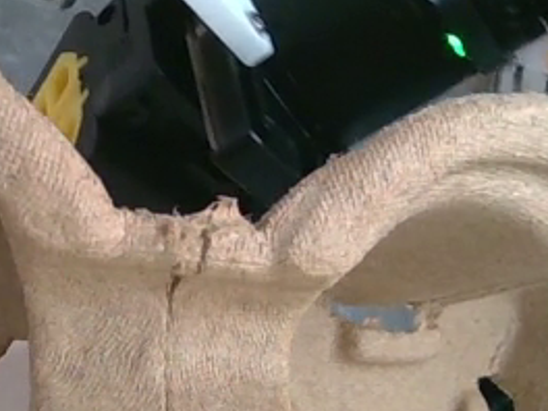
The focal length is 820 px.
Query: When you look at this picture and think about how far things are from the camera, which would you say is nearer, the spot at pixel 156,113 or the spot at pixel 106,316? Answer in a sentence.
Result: Weighing the spot at pixel 156,113 against the spot at pixel 106,316 for camera distance, the nearer is the spot at pixel 106,316.
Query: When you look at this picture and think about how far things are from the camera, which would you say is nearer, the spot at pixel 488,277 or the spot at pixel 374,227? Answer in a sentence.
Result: Weighing the spot at pixel 488,277 against the spot at pixel 374,227 for camera distance, the nearer is the spot at pixel 374,227.
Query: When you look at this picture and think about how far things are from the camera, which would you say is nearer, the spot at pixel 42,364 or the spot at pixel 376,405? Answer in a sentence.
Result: Weighing the spot at pixel 42,364 against the spot at pixel 376,405 for camera distance, the nearer is the spot at pixel 42,364.
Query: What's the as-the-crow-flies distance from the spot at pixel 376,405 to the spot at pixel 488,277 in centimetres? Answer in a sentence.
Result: distance from the spot at pixel 376,405 to the spot at pixel 488,277 is roughly 3.1 centimeters
